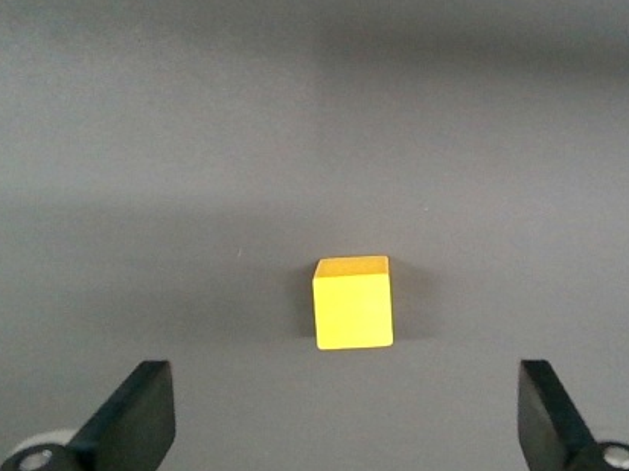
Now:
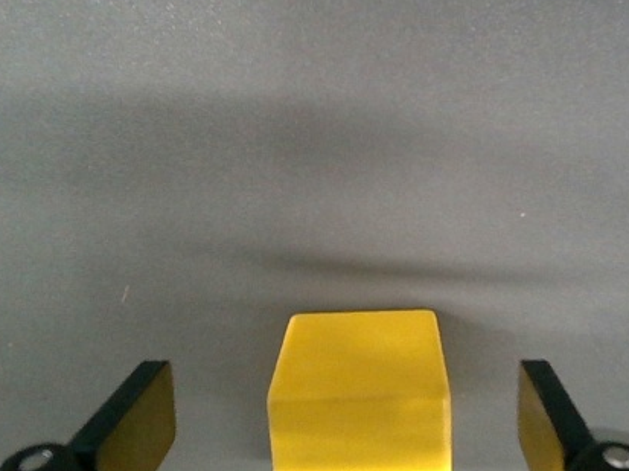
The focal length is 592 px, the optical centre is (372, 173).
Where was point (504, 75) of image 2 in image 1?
[411, 147]
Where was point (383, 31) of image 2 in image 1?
[356, 129]
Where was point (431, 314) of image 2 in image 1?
[385, 257]
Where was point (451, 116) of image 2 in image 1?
[388, 166]
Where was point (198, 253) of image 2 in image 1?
[273, 232]
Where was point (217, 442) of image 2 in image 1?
[280, 329]
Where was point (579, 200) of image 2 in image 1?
[449, 203]
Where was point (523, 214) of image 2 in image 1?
[423, 210]
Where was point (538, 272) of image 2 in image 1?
[432, 238]
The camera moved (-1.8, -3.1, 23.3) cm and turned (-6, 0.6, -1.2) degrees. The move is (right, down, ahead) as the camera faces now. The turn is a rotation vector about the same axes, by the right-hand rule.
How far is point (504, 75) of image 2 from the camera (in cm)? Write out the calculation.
In image 1: (411, 147)
Lens distortion: small
Corrected for the turn = (411, 147) rotated by (6, -0.6, 1.2) degrees = (406, 85)
Shift in x = 406 - 504 = -98 px
Pixels from centre = 406 - 372 = 34 px
Depth = (focal length * move right - pixels from centre * move ahead) / shift = (592 * (-1.8) - 34 * 23.3) / (-98) = (-1065.6 - 792.2) / (-98) = -1857.8 / (-98) = 19.0 cm
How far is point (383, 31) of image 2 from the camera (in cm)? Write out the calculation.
In image 1: (356, 129)
Lens distortion: small
Corrected for the turn = (356, 129) rotated by (6, -0.6, 1.2) degrees = (351, 66)
Shift in y = 66 - 31 = 35 px
Pixels from centre = 66 - 173 = -107 px
Depth = (focal length * move down - pixels from centre * move ahead) / shift = (592 * (-3.1) - (-107) * 23.3) / 35 = (-1835.2 - (-2493.1)) / 35 = 657.9 / 35 = 18.8 cm
